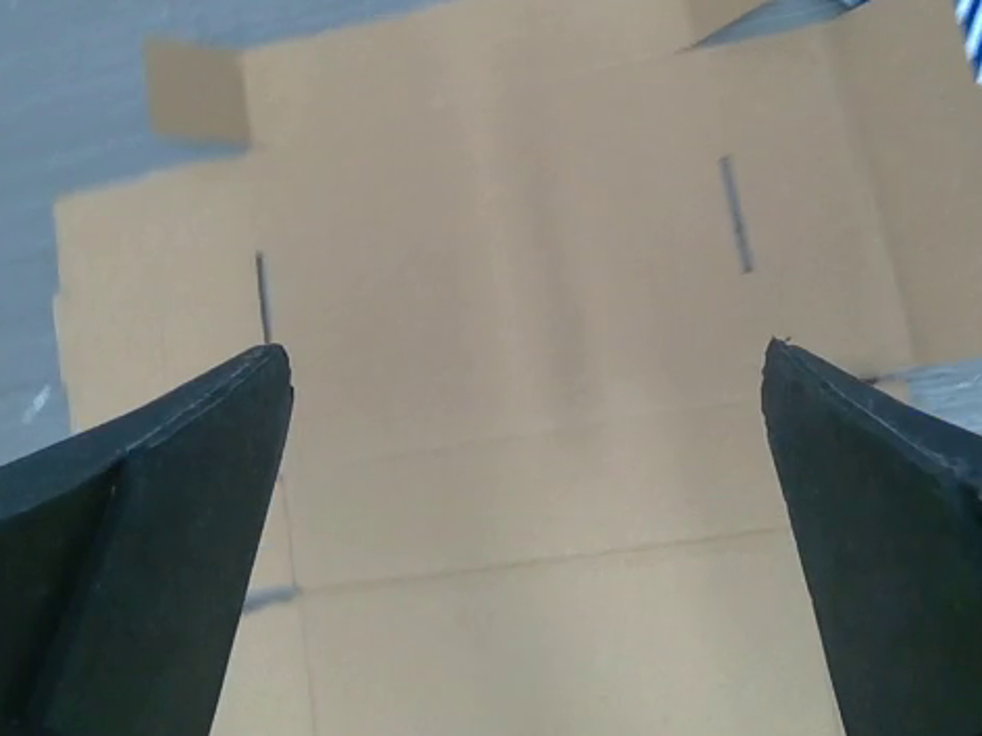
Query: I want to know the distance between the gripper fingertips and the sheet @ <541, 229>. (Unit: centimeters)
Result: 27.5cm.
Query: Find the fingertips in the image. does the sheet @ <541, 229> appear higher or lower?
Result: Higher.
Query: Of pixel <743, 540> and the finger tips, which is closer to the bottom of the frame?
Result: Pixel <743, 540>.
